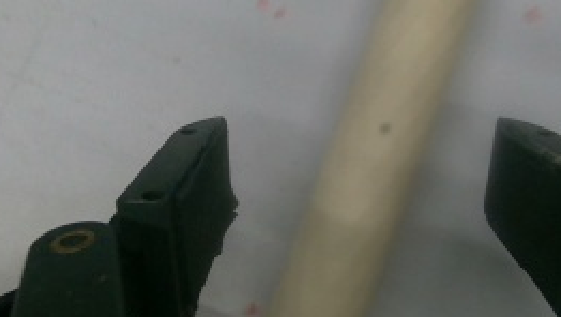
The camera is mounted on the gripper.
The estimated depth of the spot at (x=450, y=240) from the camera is 4.5 inches.
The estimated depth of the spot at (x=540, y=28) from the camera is 4.9 inches.
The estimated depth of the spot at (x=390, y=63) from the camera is 4.4 inches.
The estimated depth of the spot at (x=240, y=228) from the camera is 4.8 inches.
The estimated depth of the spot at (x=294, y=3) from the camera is 5.3 inches.
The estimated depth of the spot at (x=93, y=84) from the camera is 5.4 inches.
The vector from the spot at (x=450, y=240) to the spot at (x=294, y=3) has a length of 3.1 inches.
